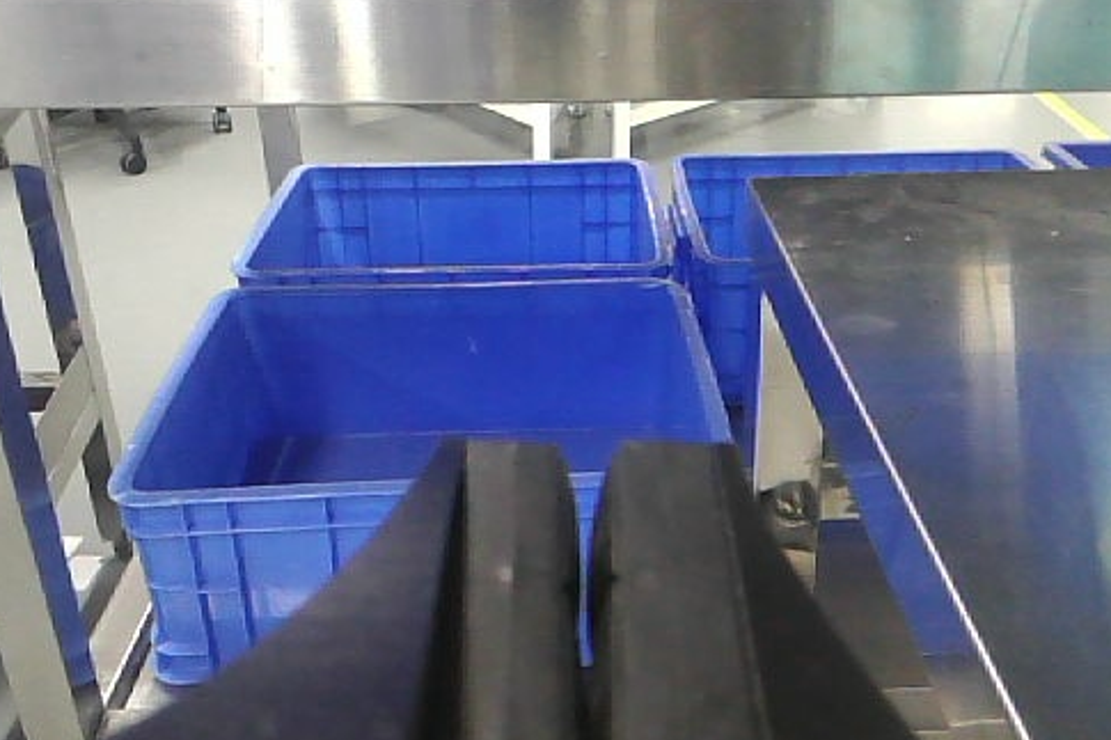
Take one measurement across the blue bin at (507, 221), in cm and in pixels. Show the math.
Physical span ≈ 40.9 cm
Endpoints: (256, 226), (664, 218)
Span in pixels = √((664 − 256)² + (226 − 218)²) = 408 px
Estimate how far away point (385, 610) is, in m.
0.085
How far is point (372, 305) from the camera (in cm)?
101.8
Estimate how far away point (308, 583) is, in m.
0.786
